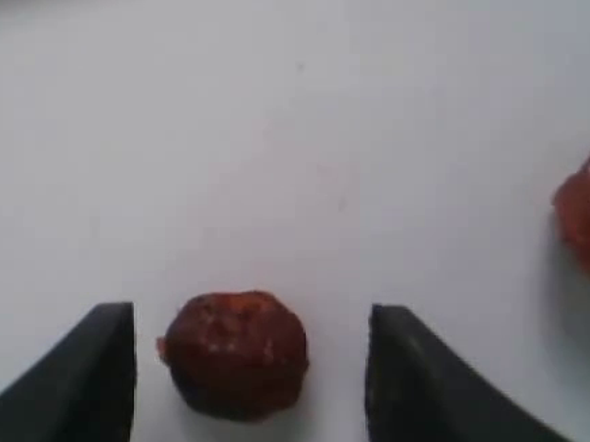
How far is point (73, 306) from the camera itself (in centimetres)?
14.6

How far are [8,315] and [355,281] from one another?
0.078 metres

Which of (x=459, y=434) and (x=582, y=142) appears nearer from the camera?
(x=459, y=434)

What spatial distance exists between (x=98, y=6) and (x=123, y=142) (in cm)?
2.9

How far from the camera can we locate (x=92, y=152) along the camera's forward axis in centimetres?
13.9

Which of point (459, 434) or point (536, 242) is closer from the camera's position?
point (459, 434)

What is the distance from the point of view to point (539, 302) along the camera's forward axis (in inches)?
5.29

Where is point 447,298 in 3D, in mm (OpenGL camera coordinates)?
(30, -15, -136)

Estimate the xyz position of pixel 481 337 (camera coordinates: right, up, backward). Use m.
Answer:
(0.036, -0.023, -0.137)

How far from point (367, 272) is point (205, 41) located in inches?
2.26

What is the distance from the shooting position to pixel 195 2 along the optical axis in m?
0.132

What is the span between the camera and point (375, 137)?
13.2cm

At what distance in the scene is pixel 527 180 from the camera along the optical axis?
131 millimetres

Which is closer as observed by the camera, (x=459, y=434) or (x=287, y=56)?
(x=459, y=434)

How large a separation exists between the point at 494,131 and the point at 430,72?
0.054ft

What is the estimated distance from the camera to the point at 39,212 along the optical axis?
0.469 ft

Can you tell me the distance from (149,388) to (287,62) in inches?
3.01

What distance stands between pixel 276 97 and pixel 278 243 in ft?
0.099

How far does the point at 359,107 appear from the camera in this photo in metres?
0.132

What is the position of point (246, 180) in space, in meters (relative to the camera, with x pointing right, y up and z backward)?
(-0.010, 0.008, -0.137)

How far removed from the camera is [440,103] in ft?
0.426
